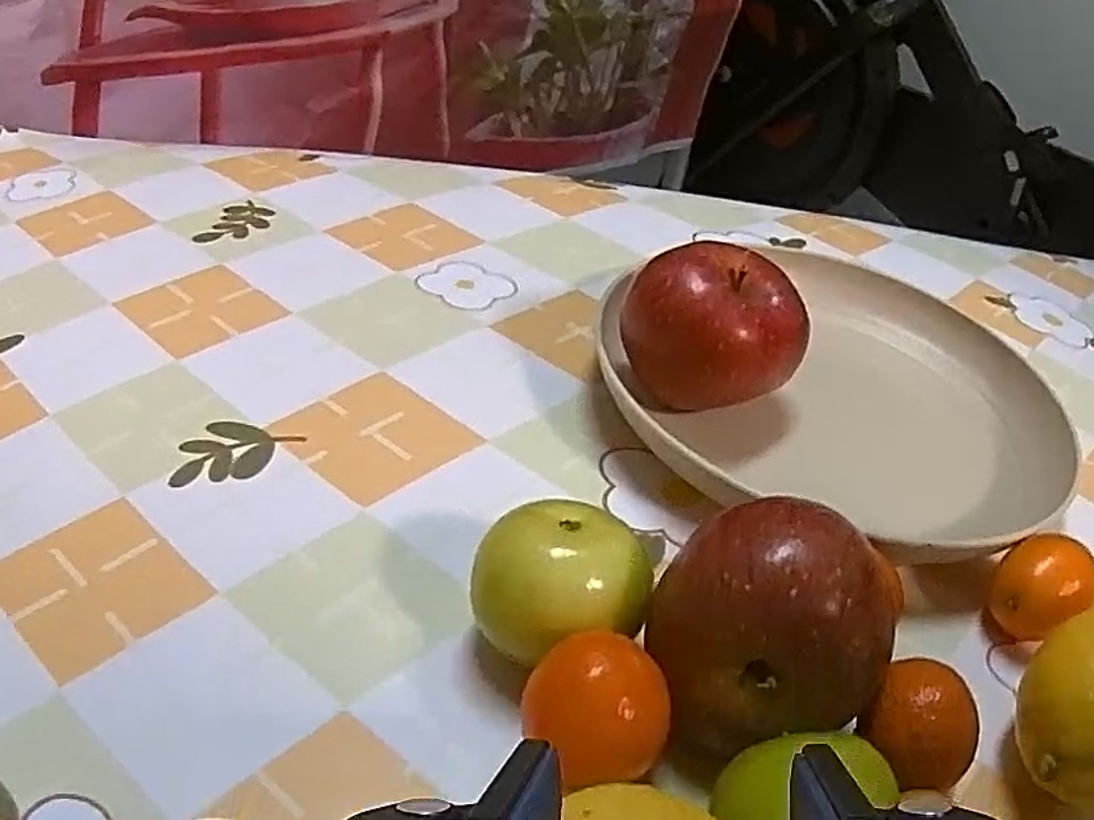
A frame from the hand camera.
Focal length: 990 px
(1) Depth reading at the large dull-red apple @ (773, 615)? I need it in centimetres.
Solution: The depth of the large dull-red apple @ (773, 615) is 23.0 cm.
(2) Please report the distance between the lens and the exercise bike. I need it in centimetres.
Solution: The distance from the camera to the exercise bike is 138.6 cm.
(3) Need to know the nearer one: the beige plate or the red apple @ (715, 323).
Solution: Of the red apple @ (715, 323) and the beige plate, the one nearer the lens is the red apple.
(4) How wide is the red apple @ (715, 323) from the gripper's point of view? I need it in centimetres.
Solution: The red apple @ (715, 323) measures 6.8 cm across.
(5) What's the length of the vector from the red apple @ (715, 323) to the beige plate @ (912, 419)? I need it in centimetres.
Solution: In the real scene, the red apple @ (715, 323) and the beige plate @ (912, 419) are separated by 11.5 cm, point to point.
